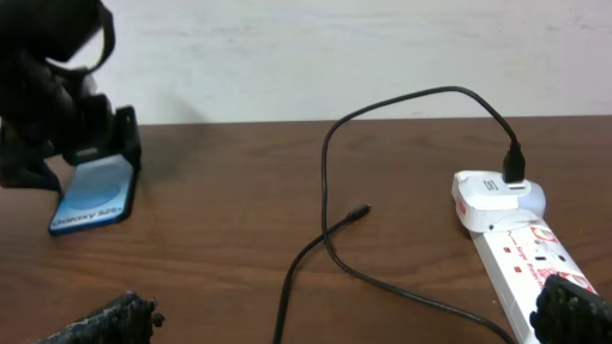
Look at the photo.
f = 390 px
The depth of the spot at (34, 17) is 32 centimeters.
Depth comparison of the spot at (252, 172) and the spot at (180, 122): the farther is the spot at (180, 122).
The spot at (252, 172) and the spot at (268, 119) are 15 centimeters apart.
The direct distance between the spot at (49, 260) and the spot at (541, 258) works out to 43 centimeters.
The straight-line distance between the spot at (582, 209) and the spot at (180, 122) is 56 centimeters.
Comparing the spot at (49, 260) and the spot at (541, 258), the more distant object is the spot at (49, 260).
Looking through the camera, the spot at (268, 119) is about 62 centimeters away.
